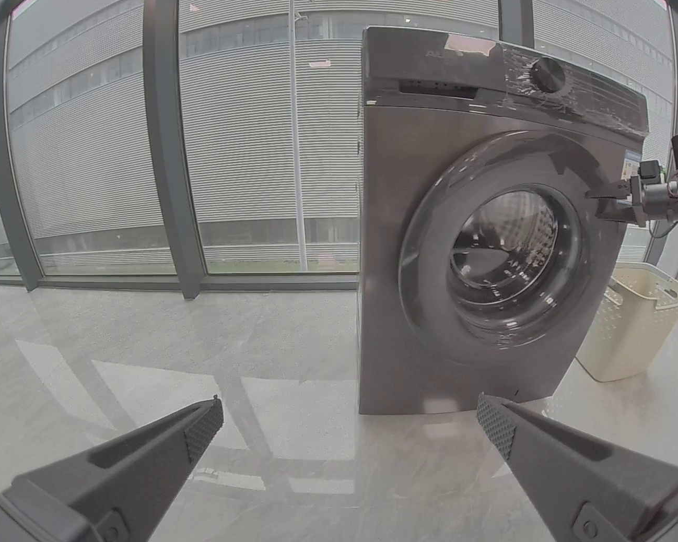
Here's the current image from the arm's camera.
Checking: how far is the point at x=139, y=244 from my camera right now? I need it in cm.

126.7 cm

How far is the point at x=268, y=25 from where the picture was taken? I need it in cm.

83.2 cm

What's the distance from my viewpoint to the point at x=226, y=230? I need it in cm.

124.5 cm

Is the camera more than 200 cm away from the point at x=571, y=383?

no

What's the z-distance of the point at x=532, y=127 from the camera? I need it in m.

0.341 m

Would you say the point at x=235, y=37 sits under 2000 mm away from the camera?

yes

